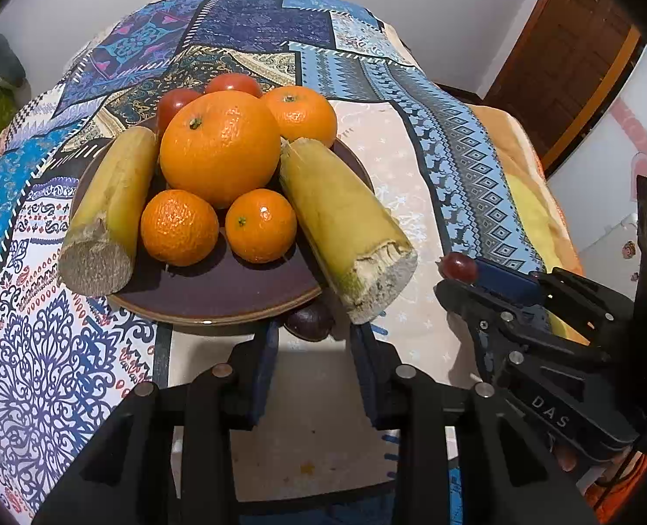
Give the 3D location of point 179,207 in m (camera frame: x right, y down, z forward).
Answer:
(-0.061, -0.023, 0.100)

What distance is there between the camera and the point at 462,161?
0.628ft

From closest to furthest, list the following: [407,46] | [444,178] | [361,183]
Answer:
[361,183], [444,178], [407,46]

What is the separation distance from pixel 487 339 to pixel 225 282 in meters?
0.156

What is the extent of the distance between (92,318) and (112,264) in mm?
53

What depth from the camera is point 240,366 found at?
0.083 meters

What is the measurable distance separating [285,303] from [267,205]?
44 mm

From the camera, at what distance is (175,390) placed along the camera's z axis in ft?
0.232

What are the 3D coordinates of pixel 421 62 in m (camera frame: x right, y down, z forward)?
(0.650, -1.288, 1.287)

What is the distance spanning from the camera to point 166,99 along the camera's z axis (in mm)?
129

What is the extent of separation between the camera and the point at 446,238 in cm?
17.0

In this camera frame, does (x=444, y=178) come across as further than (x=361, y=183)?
Yes

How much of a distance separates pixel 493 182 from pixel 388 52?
28.7 cm

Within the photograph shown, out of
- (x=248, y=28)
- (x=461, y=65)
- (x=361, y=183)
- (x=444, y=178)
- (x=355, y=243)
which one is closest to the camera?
(x=355, y=243)

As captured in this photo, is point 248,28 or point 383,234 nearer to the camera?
point 383,234

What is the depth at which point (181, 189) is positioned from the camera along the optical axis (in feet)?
0.370

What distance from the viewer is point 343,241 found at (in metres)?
0.093

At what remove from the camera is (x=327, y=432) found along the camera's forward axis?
0.337ft

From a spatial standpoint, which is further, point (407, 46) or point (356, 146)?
point (407, 46)

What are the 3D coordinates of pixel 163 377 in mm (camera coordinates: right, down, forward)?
(-70, 51, 95)

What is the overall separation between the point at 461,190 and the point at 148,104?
0.961 feet

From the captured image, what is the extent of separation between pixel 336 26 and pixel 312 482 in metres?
0.511

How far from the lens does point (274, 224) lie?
114 mm
